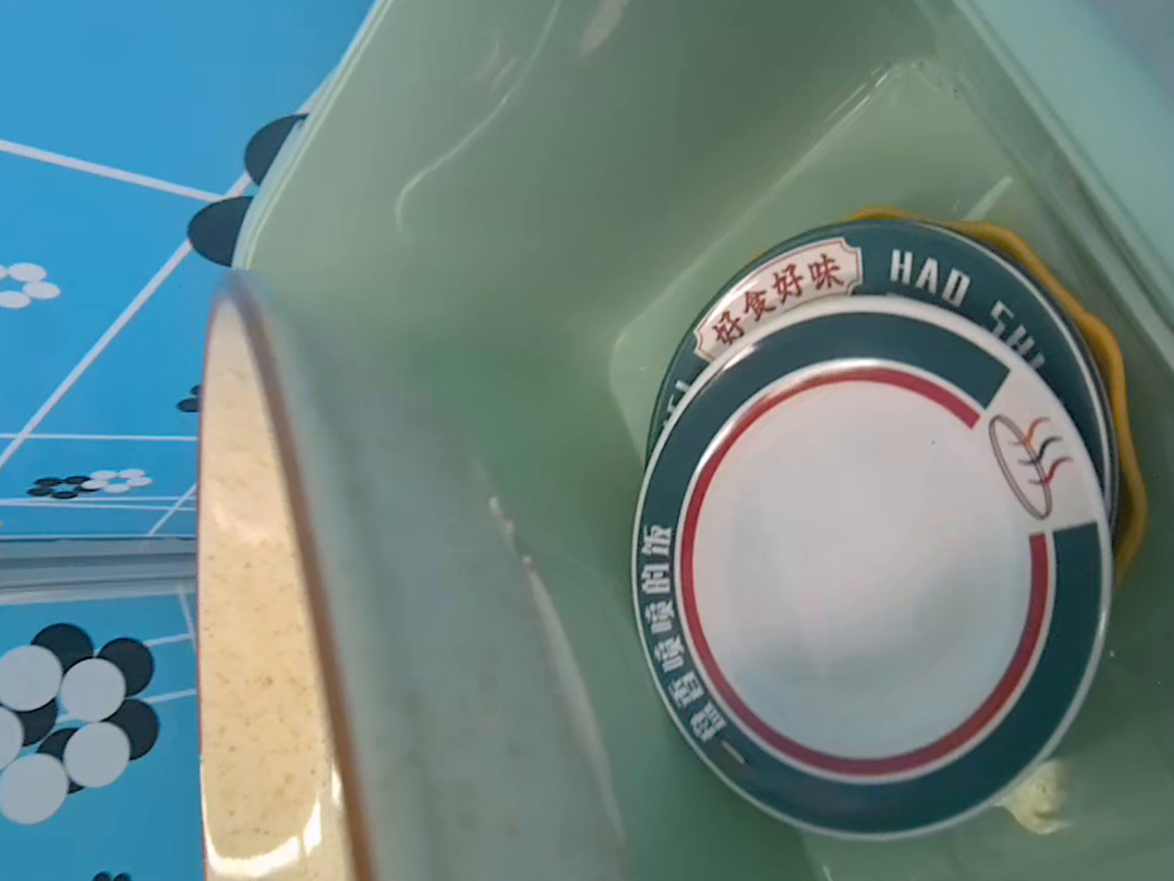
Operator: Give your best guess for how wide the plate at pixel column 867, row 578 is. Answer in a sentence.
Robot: Measured across, the plate at pixel column 867, row 578 comes to 17 cm.
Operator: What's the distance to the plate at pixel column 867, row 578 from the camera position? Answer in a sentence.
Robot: Relative to the camera, the plate at pixel column 867, row 578 sits at a depth of 30 cm.
